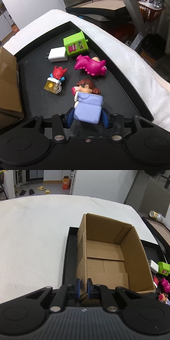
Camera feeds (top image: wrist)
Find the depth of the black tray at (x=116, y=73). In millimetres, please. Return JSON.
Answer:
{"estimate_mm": 182}
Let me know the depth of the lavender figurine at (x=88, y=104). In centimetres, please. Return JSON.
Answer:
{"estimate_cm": 12.2}
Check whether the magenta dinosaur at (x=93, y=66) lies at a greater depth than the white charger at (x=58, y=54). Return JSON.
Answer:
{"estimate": false}
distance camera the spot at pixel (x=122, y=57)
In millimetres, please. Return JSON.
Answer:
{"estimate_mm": 202}
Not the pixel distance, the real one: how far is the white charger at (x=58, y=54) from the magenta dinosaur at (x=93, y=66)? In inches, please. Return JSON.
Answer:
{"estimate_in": 3.9}
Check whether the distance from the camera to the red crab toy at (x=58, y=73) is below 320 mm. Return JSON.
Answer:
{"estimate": true}
